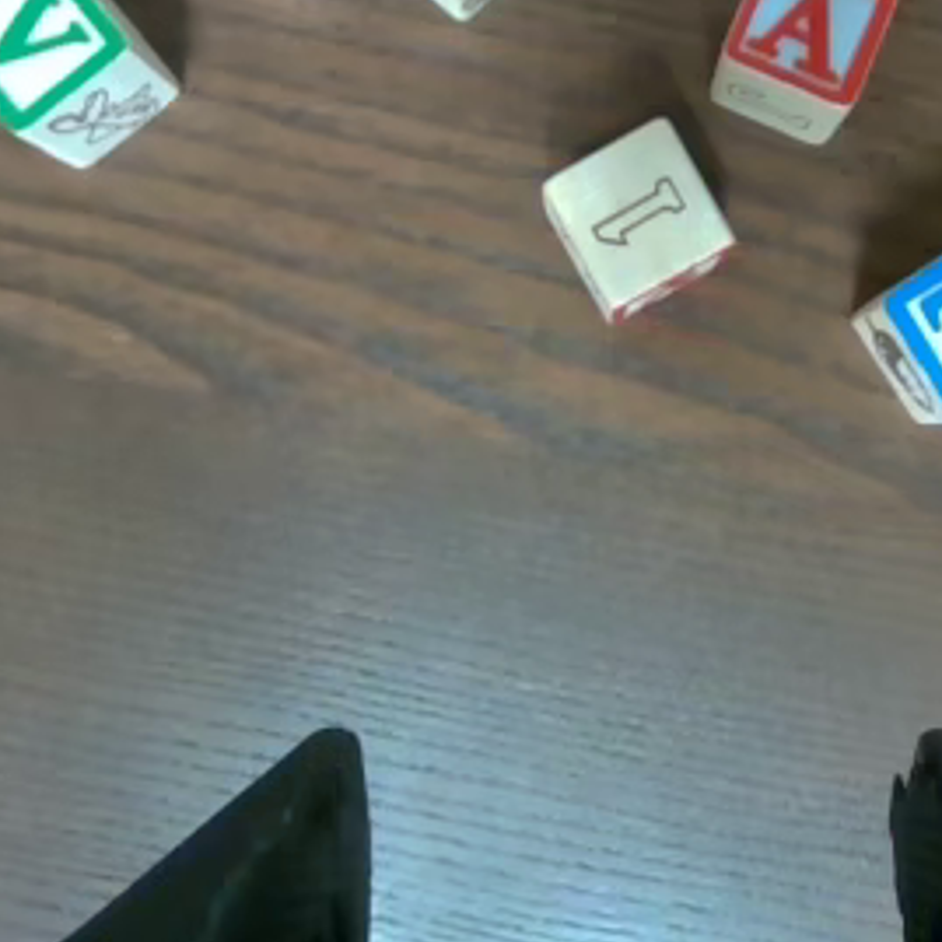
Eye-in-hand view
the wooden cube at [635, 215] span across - 31 mm
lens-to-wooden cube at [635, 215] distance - 231 mm
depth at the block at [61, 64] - 230 mm
